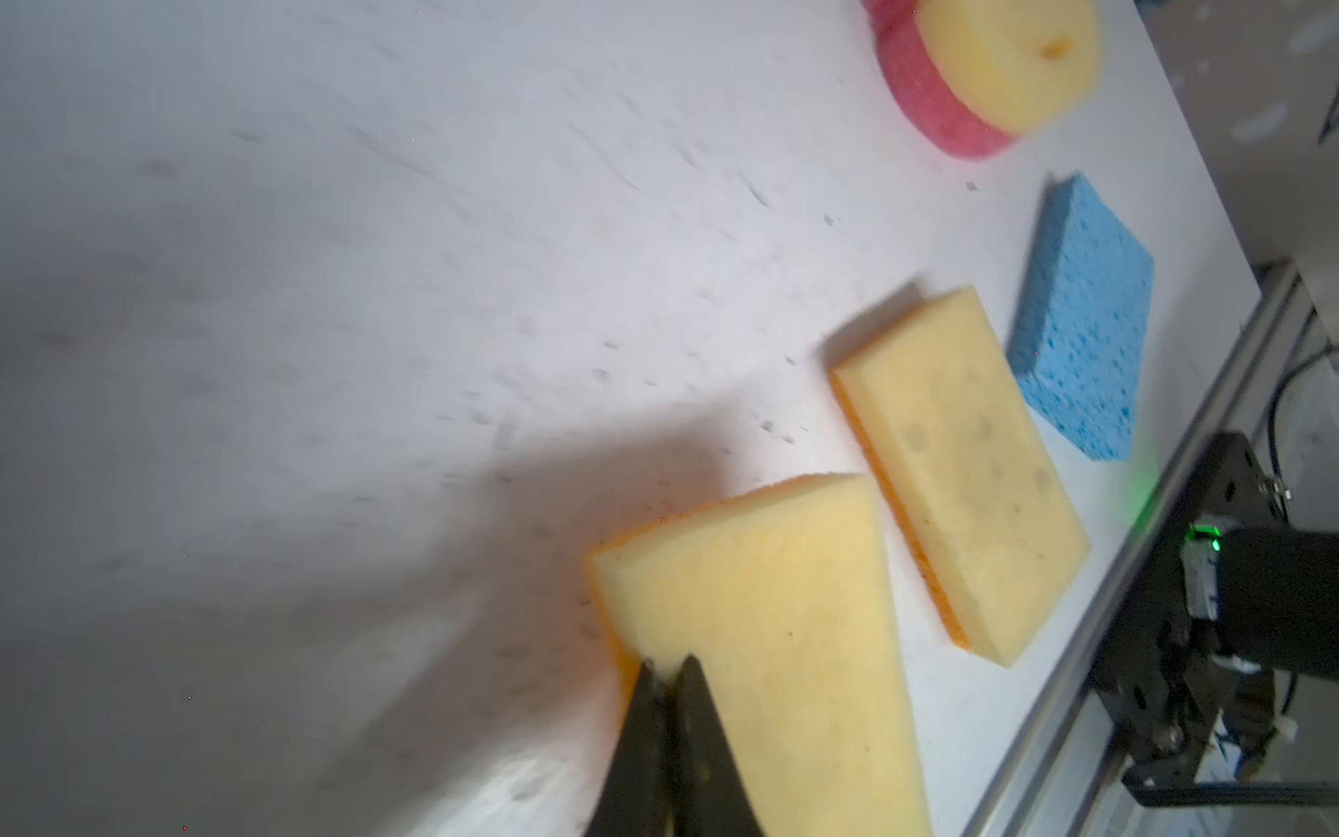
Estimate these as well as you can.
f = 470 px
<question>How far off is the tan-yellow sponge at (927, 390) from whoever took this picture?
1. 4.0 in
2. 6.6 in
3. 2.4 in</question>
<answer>2</answer>
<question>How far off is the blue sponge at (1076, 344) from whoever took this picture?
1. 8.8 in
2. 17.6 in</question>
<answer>1</answer>
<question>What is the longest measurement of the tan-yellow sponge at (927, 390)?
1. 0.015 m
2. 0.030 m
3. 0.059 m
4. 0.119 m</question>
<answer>4</answer>
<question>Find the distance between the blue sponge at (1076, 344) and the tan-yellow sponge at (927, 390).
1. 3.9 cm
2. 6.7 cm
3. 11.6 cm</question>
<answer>3</answer>
